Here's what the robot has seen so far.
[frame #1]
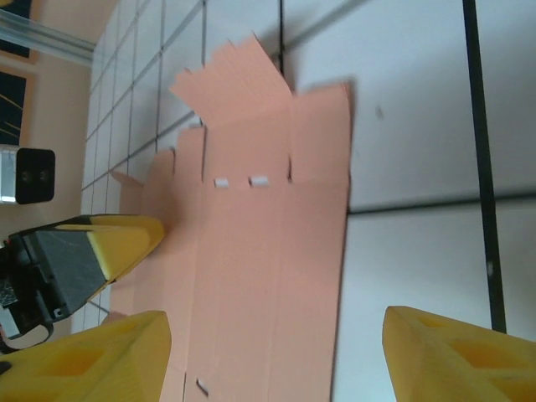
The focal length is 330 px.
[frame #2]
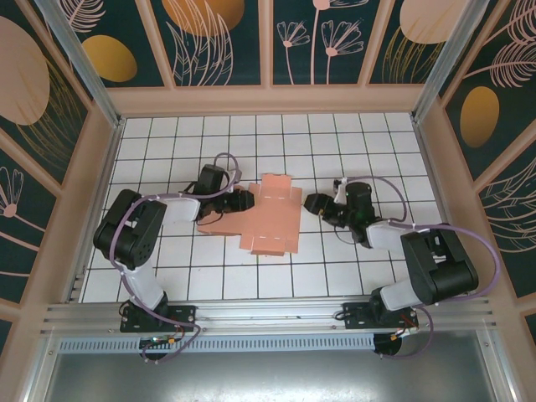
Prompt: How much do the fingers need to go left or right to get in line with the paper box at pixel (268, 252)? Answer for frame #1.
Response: 0.2 centimetres to the left.

